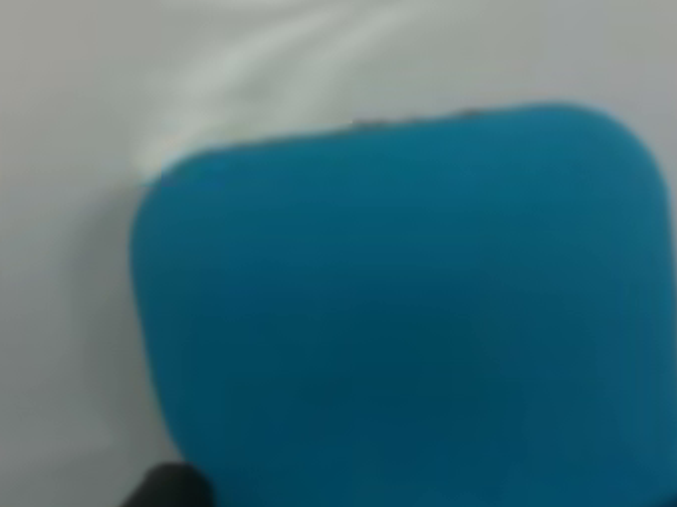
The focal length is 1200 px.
Prompt: Which is nearest the camera out of the spot at pixel (401, 416) and the spot at pixel (528, 90)?
Response: spot at pixel (401, 416)

Prompt: How far away does the spot at pixel (466, 404) sit from the point where this was shot in inches? Leave out the unit.
Response: 4.6

Prompt: From where this photo was taken, how far away is the spot at pixel (618, 450) in inches? Leave out the unit.
Response: 4.5

Prompt: does the spot at pixel (251, 325) exceed 10 in in distance from the camera
Response: no

